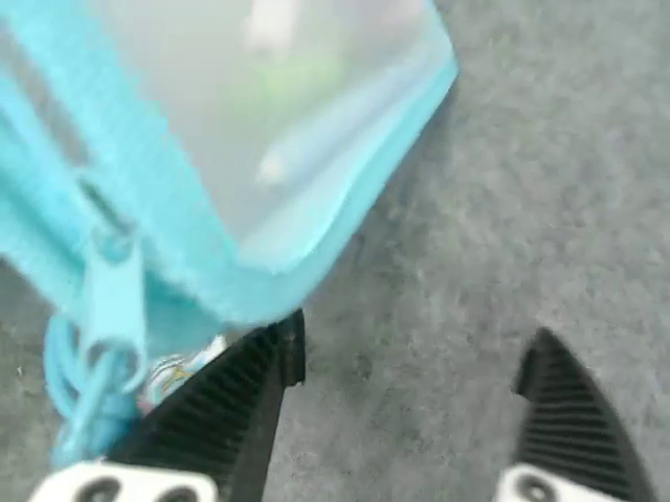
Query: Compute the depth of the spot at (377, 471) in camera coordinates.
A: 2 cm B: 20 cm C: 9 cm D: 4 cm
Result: B
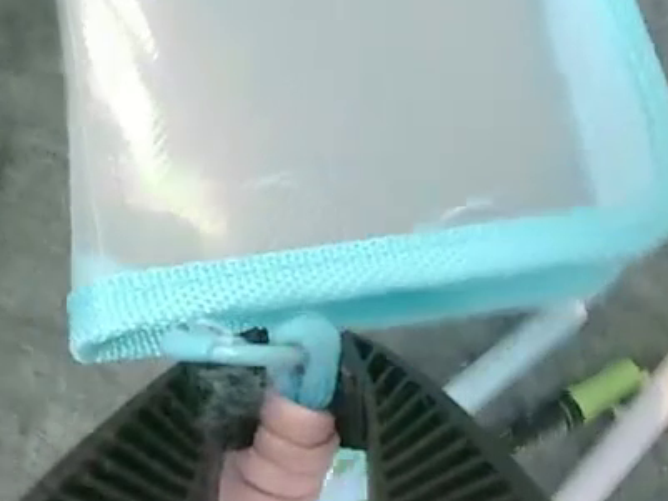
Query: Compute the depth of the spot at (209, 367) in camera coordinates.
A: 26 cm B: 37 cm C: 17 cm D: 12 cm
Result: D
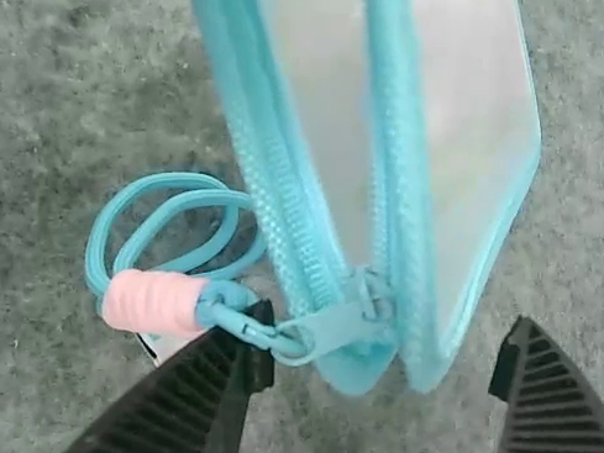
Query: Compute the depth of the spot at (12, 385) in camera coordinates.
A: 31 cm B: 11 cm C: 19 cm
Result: C
